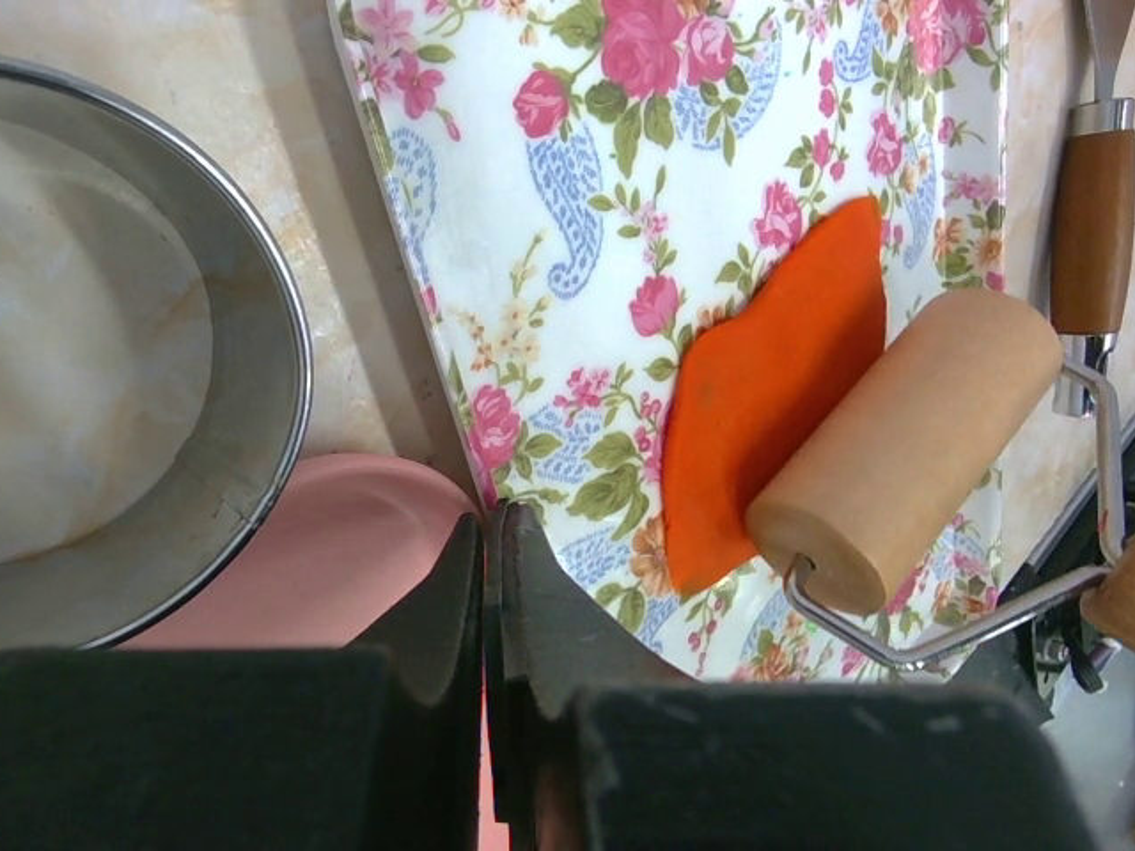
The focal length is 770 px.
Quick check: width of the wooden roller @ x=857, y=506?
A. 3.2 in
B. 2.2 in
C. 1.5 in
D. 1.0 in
C. 1.5 in
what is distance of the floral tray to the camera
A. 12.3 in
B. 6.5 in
B. 6.5 in
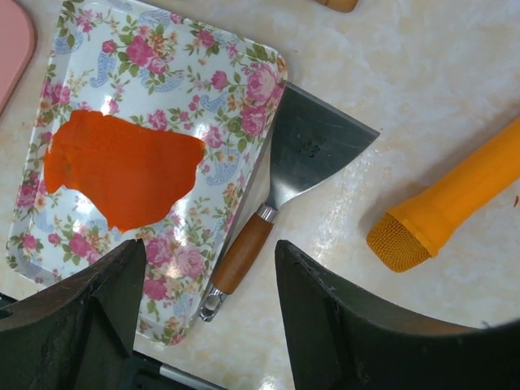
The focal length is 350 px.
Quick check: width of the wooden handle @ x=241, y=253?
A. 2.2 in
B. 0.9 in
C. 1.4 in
B. 0.9 in
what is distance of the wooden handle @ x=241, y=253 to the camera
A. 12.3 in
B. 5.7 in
A. 12.3 in
